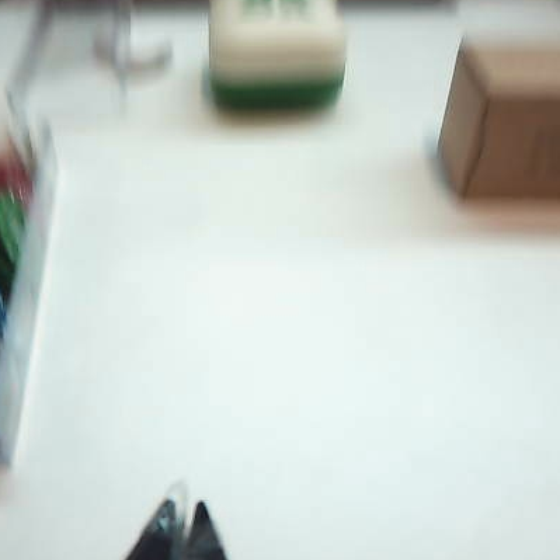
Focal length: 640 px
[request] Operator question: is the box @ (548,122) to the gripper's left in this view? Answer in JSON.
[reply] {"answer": false}
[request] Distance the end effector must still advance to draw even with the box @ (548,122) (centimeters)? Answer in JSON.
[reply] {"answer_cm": 23.9}
